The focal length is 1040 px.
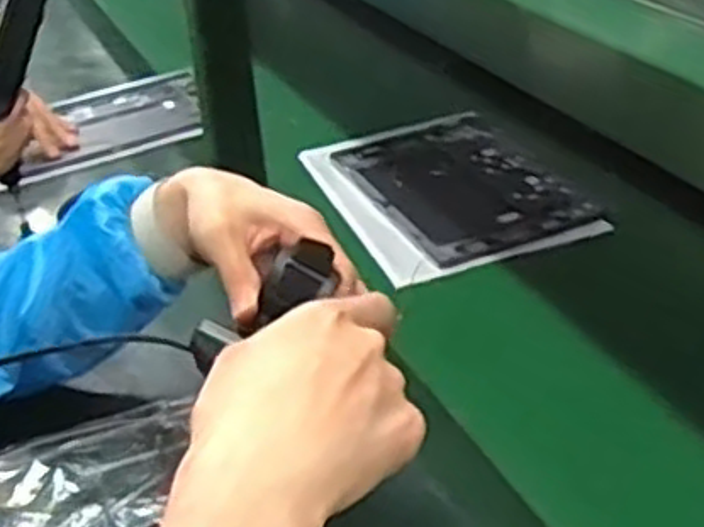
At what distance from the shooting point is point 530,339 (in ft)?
2.445

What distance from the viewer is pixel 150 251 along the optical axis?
65.1cm

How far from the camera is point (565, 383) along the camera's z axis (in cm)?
71.6

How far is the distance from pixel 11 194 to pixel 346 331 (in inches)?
27.39

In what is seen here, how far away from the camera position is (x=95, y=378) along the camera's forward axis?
0.783 metres

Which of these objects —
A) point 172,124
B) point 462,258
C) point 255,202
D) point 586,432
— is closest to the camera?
point 255,202

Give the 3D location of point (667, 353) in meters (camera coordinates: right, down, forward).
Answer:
(0.277, 0.079, 0.921)

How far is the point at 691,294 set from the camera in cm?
90.1

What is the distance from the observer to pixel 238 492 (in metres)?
0.385

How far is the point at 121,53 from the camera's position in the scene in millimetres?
1427

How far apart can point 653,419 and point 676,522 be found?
2.77 inches

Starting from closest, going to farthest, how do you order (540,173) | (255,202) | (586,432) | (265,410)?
(265,410)
(255,202)
(586,432)
(540,173)

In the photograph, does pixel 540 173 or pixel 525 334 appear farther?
pixel 540 173

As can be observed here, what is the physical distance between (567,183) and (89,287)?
0.463m

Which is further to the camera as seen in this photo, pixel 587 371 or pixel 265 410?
pixel 587 371

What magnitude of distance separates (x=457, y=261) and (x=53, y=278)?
33.2 centimetres

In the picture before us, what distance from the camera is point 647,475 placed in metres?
0.664

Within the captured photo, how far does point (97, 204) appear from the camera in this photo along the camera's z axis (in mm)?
655

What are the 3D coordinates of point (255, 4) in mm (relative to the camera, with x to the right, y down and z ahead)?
(-133, -357, 1422)

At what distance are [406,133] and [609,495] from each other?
0.534 meters

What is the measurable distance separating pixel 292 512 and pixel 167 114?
32.72 inches

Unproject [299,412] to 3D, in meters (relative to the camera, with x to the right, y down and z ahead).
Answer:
(-0.021, 0.059, 0.416)

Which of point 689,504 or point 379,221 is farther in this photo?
point 379,221
